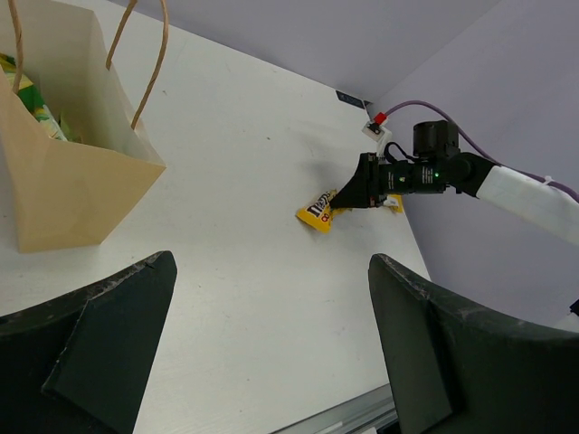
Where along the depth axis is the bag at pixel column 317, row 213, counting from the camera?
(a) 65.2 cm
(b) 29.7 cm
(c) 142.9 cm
(a)
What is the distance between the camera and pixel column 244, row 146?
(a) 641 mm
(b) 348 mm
(a)
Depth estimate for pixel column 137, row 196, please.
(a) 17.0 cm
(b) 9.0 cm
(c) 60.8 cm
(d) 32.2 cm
(d)
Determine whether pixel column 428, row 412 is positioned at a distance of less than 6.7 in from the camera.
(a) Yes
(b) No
(a)
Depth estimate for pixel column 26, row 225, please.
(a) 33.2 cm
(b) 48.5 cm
(a)
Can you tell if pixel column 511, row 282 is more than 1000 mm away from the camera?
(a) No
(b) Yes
(a)
